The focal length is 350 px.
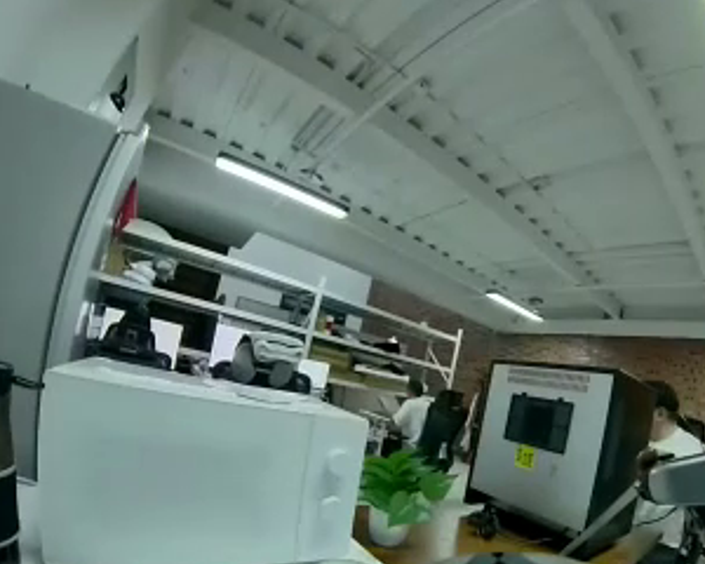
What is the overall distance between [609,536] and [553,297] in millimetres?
4313

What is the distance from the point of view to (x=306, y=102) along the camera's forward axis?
2.856 metres

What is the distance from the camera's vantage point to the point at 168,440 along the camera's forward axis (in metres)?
0.431

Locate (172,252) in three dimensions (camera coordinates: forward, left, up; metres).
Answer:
(3.645, 1.737, 0.334)

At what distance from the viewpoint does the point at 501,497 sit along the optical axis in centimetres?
78.1

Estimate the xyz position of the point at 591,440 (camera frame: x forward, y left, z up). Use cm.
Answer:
(63.0, -53.6, -35.0)

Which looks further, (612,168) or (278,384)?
(612,168)

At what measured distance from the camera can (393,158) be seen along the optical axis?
3.207m

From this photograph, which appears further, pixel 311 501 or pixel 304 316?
pixel 304 316

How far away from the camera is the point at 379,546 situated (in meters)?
0.615

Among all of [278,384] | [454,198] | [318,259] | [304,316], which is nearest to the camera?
[278,384]

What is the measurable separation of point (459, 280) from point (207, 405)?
4.529m

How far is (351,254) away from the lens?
454.4 cm

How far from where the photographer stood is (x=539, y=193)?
2.900 m

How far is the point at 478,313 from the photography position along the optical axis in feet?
16.666

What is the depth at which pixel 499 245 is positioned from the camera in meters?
4.005

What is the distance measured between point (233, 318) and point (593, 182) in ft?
10.981

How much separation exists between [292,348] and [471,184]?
2018 mm

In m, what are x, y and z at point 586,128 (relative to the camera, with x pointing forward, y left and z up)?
(2.051, -1.426, 1.128)

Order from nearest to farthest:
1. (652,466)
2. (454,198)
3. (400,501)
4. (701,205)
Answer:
(652,466), (400,501), (701,205), (454,198)

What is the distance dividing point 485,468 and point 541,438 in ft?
0.699

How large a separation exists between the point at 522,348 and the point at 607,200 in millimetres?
3106

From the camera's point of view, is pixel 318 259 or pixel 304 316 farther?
pixel 318 259
